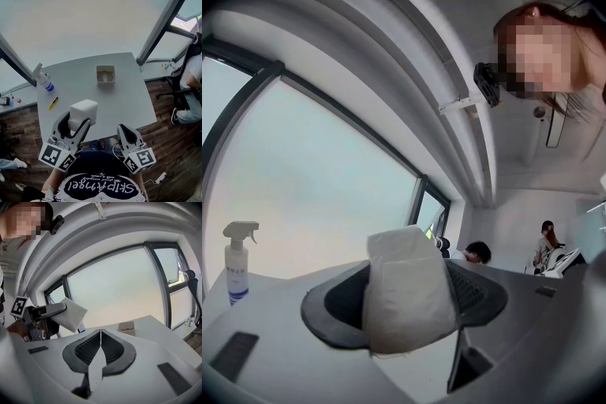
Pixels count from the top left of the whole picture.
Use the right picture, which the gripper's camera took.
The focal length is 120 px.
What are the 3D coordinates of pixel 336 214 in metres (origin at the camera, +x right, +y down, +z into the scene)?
(-0.473, 0.086, 0.771)

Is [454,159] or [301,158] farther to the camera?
[454,159]

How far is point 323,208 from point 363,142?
597 mm

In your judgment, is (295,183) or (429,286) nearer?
(429,286)

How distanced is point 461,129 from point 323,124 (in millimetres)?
1041

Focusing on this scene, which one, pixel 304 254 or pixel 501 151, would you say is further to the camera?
pixel 501 151

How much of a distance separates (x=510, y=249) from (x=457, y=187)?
5.862 feet

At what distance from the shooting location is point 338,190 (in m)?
0.776

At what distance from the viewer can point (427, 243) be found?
10.6 centimetres

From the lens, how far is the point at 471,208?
2.288 metres

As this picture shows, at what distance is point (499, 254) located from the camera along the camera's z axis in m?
1.875

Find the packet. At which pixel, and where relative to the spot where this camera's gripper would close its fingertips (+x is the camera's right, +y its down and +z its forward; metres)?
[404, 288], offset (-0.009, 0.018, -0.025)

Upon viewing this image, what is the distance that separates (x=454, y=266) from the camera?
84mm

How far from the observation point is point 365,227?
0.947 metres

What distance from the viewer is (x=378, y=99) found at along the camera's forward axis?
57.0 centimetres

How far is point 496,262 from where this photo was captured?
1876 mm

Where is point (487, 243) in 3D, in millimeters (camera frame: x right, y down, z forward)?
(1742, 872, 2116)

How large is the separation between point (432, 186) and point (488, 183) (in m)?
0.916
